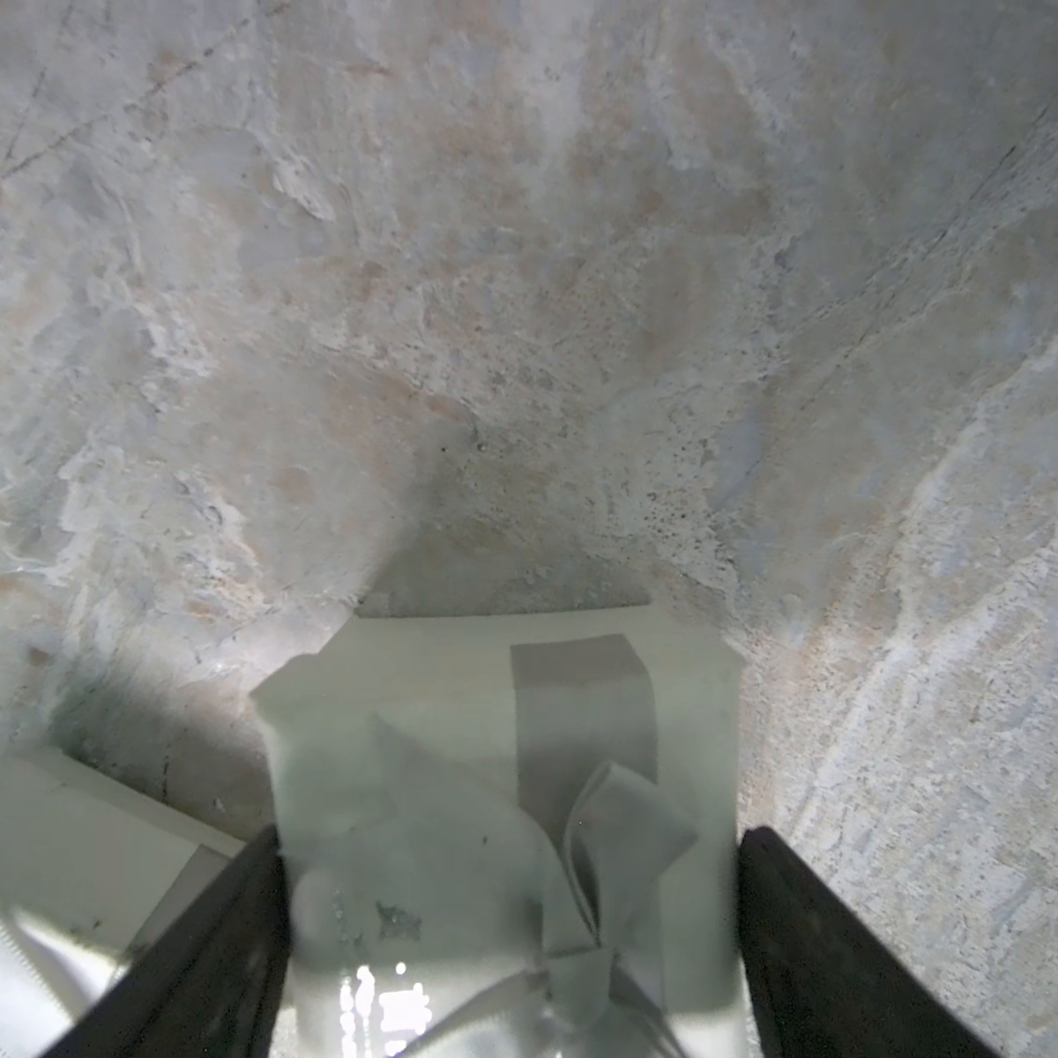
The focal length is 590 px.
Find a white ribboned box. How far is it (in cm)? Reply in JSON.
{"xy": [448, 733], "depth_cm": 8.5}
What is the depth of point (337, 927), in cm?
8.5
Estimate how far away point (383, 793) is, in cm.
8.5
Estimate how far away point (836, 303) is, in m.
0.133
